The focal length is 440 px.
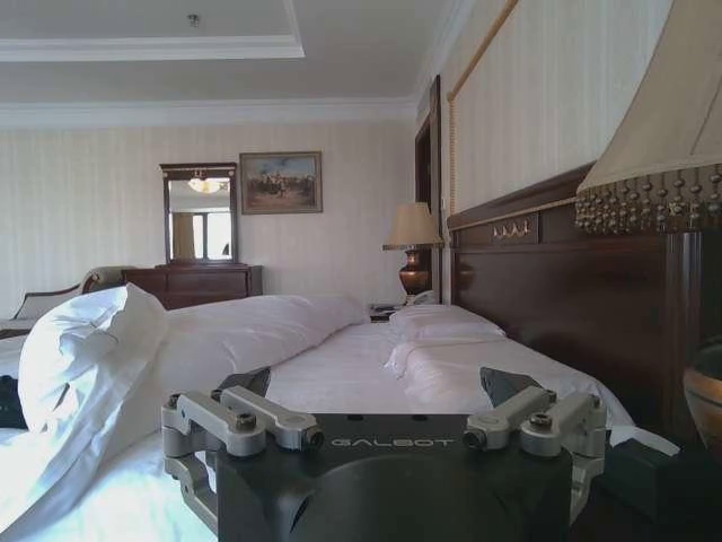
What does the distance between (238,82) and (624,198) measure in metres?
4.004

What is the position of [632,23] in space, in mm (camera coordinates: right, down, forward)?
(642, -585, 1019)

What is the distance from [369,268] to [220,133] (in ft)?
6.470

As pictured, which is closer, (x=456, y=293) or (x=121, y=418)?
(x=121, y=418)

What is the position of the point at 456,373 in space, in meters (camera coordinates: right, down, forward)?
(0.241, 0.238, 1.063)

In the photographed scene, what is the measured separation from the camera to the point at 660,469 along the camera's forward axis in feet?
1.893

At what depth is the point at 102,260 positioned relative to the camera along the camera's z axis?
14.277ft

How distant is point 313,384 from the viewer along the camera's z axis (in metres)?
1.365

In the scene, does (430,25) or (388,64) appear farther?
(388,64)

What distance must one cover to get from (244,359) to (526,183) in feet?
3.866

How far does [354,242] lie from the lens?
173.06 inches

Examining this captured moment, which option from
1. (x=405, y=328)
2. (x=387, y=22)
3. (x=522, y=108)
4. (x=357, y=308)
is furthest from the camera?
(x=387, y=22)

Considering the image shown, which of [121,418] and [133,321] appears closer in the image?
[121,418]

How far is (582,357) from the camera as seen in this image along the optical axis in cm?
117.9

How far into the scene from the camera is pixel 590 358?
3.742ft

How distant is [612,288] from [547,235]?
1.218 feet

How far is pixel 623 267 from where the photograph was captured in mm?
997

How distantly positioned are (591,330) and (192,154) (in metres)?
4.111

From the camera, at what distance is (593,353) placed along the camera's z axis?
1.128 metres

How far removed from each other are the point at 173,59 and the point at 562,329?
337.9 cm

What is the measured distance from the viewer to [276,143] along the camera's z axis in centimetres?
434.1

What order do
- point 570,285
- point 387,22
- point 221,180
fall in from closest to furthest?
point 570,285 → point 387,22 → point 221,180

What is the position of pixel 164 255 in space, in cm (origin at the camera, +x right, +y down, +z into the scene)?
(-189.9, -18.5, 435.9)
